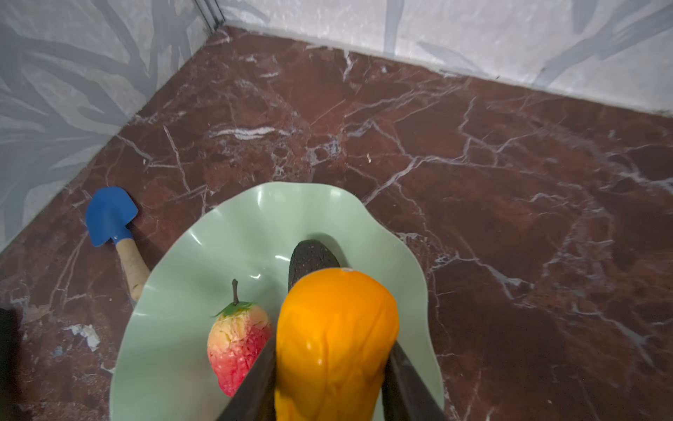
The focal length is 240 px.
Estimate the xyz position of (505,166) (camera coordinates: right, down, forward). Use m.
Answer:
(0.185, -0.044, 0.246)

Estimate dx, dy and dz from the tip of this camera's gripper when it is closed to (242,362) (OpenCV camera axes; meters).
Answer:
(-0.062, 0.053, 0.081)

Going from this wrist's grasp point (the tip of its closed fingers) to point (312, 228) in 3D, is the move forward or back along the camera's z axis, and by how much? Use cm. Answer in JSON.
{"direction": "forward", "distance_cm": 12.0}

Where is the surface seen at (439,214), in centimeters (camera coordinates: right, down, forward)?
(11.3, 0.2, 23.8)

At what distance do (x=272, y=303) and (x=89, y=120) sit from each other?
1.553ft

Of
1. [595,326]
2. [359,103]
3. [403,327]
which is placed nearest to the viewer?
[403,327]

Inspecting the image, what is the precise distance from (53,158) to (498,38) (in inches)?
26.96

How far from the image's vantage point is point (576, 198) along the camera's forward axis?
0.221 metres

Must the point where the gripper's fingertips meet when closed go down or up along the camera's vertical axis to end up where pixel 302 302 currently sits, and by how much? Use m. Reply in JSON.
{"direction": "up", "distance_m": 0.019}

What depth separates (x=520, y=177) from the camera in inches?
9.41

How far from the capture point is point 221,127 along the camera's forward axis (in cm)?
34.8

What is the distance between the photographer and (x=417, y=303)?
156 mm

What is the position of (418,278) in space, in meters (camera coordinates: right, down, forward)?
(0.062, 0.042, 0.161)

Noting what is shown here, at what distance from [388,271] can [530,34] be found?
0.309 meters

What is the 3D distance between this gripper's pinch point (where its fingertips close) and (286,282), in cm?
14.2

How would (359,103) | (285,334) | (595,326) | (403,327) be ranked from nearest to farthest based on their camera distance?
(285,334) < (403,327) < (595,326) < (359,103)

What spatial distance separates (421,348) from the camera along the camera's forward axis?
144 millimetres

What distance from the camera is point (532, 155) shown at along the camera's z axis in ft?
0.804

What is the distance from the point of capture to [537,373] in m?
0.177

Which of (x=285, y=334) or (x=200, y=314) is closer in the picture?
(x=285, y=334)

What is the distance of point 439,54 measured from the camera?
0.334 metres

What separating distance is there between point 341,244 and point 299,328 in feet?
0.409

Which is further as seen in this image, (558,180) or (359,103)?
(359,103)

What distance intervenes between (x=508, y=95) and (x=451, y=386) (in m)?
0.296

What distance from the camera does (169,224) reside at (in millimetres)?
294

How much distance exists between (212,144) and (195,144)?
2.8cm
